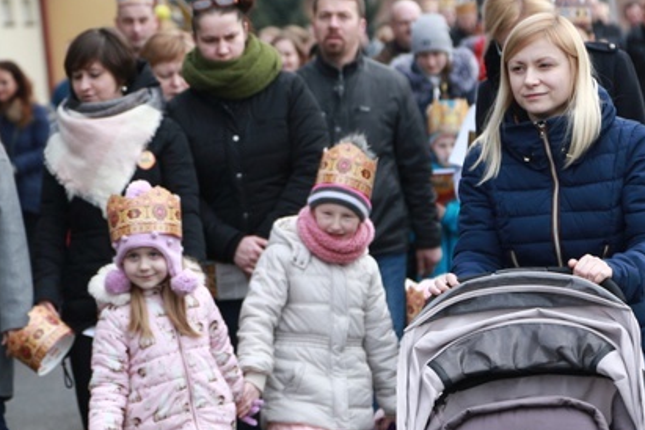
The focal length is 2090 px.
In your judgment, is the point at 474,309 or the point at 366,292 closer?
the point at 474,309

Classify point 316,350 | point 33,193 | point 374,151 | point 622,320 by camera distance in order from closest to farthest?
1. point 622,320
2. point 316,350
3. point 374,151
4. point 33,193

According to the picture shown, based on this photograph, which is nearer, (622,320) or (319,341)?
(622,320)

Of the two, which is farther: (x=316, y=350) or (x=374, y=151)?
(x=374, y=151)

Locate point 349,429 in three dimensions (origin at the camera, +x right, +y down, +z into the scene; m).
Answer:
(0.10, 0.79, 7.78)

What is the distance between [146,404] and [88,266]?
104 cm

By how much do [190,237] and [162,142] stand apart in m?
0.42

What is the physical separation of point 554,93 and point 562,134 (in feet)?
0.45

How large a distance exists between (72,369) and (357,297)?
51.4 inches

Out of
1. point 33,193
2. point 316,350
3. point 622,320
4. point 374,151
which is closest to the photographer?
point 622,320

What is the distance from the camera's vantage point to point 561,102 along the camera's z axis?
636 centimetres

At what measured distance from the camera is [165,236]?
296 inches

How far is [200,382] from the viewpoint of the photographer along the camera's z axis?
7450 mm

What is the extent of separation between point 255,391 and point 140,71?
1792 mm

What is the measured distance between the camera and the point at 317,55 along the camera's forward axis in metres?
10.1

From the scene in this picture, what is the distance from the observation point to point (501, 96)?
6.50m

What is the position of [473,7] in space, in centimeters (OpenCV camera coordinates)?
(146, -201, 2021)

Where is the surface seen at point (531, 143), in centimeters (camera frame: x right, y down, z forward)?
(63, -22, 633)

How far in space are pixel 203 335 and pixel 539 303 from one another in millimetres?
1919

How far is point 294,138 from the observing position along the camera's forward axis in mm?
8854

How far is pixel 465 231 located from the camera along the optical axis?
21.5 feet

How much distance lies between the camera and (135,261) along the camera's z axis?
24.5 ft

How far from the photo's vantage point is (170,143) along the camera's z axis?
27.6 ft
